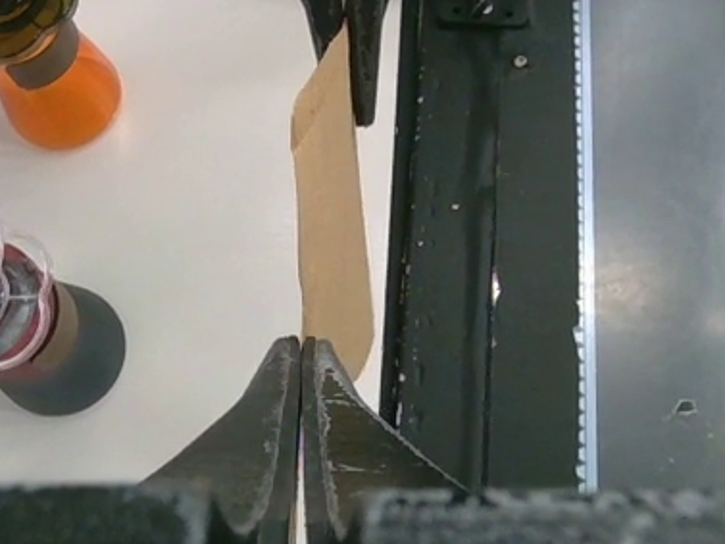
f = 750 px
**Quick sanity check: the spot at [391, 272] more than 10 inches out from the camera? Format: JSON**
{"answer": true}

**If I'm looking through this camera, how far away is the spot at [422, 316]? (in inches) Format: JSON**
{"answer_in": 20.5}

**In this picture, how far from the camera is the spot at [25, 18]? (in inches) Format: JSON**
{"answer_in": 17.1}

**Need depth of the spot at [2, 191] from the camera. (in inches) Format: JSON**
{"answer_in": 21.5}

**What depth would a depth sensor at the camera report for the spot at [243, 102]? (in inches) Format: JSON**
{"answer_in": 22.5}

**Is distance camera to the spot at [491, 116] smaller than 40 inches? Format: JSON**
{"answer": true}

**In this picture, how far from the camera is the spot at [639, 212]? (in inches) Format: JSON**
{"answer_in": 21.5}

